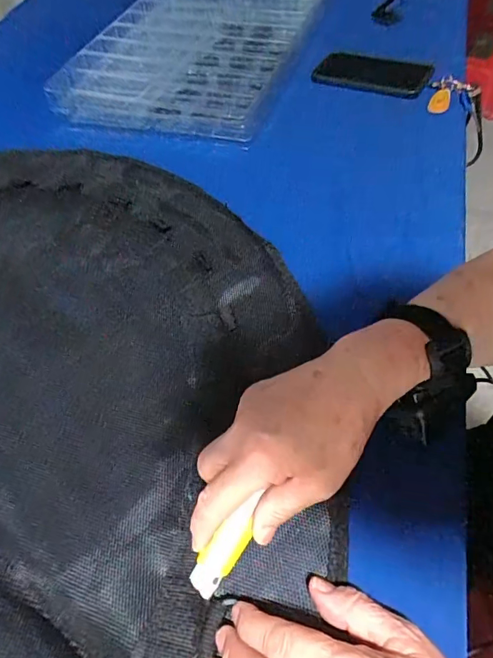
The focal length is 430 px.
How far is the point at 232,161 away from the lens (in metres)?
0.630

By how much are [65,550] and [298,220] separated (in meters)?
0.577

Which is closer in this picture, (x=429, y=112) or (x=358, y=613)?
(x=358, y=613)

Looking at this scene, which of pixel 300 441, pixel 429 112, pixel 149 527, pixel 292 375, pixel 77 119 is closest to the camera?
pixel 300 441

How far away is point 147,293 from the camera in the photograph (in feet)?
1.534

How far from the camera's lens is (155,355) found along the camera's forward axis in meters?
0.432

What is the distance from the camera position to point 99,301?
476mm

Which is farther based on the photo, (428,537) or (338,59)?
(338,59)

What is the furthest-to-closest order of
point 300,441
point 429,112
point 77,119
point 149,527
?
point 77,119 > point 429,112 > point 149,527 > point 300,441

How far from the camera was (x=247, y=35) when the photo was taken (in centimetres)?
69.5

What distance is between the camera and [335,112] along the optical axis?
624 mm

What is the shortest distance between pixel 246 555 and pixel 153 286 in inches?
10.88

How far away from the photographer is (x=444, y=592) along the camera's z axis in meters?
0.311

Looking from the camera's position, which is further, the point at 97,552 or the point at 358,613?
the point at 97,552

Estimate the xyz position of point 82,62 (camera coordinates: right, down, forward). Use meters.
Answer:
(-0.264, -0.431, 0.673)

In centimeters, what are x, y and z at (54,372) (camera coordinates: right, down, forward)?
(-19.3, 4.3, 43.6)

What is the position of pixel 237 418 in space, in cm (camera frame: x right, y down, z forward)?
(-0.6, 6.2, 30.7)

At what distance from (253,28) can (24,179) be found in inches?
17.69

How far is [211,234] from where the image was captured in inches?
18.96

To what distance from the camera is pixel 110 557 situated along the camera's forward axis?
0.336 meters

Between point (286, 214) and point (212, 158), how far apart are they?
159 millimetres

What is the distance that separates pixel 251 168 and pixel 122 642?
1.871 feet

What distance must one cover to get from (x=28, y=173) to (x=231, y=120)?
30.3 centimetres
